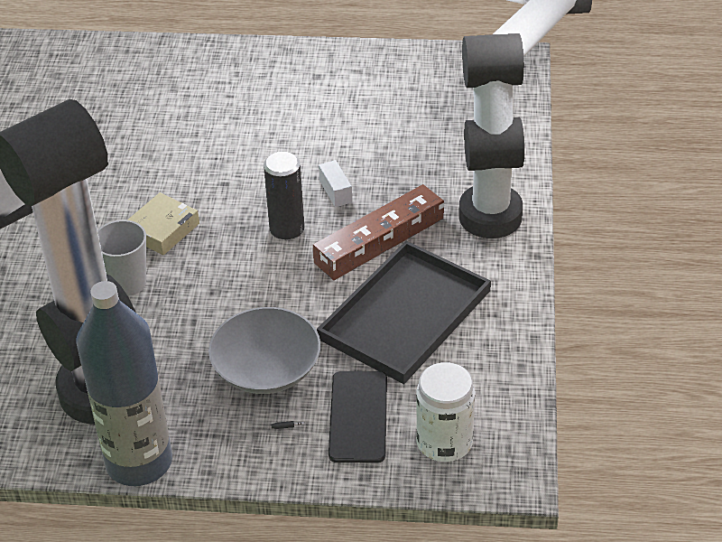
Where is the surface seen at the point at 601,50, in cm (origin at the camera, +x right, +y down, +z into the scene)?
(63.7, -58.5, 393.3)

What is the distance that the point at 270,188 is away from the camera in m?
2.154

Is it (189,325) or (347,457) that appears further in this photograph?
(189,325)

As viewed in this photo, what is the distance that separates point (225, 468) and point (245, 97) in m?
0.779

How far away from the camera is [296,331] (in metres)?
2.052

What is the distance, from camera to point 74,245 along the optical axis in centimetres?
177.9

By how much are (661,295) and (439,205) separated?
1.200 m

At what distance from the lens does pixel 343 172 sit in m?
2.277

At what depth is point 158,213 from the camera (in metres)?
2.230

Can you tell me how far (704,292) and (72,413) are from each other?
1.747 m

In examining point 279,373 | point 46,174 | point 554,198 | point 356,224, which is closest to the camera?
point 46,174

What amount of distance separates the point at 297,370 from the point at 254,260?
0.777 feet

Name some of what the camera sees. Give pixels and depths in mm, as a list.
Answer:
- cup [124,254]: 2077 mm
- bottle [124,389]: 1771 mm

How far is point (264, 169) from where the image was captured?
2140 mm

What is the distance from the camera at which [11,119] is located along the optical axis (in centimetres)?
244.6

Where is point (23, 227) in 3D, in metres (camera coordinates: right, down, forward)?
(-0.513, -0.067, 2.257)

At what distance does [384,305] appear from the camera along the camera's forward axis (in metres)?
2.115

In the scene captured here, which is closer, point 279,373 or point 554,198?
point 279,373
